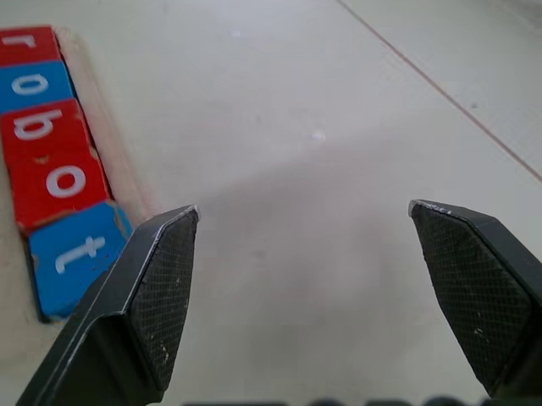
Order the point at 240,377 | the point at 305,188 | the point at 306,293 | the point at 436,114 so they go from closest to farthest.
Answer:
the point at 240,377 → the point at 306,293 → the point at 305,188 → the point at 436,114

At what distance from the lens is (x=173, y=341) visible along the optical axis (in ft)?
0.24

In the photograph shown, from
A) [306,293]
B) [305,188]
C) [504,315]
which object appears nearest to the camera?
[504,315]

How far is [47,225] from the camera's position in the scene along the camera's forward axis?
115mm

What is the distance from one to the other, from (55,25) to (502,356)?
0.25 metres

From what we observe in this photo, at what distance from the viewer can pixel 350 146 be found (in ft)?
0.55

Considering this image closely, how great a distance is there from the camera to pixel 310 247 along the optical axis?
13.1 centimetres

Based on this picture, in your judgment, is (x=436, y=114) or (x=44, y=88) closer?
(x=44, y=88)

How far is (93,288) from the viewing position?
0.200 ft

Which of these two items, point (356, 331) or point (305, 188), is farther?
point (305, 188)

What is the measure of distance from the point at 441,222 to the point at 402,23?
0.21 m

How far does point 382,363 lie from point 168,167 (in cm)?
11.1

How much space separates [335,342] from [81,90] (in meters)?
0.16

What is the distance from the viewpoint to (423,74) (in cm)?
20.9

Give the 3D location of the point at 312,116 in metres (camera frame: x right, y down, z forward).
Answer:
(0.024, -0.046, 0.176)

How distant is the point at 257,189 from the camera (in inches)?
5.73

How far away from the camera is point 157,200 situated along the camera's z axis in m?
0.14

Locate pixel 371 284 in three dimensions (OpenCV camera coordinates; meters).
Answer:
(0.037, 0.029, 0.119)

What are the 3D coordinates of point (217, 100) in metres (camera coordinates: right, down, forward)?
(-0.026, -0.054, 0.173)

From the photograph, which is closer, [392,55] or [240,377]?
[240,377]

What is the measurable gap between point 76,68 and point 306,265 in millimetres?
153

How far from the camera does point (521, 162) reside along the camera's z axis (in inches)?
6.92
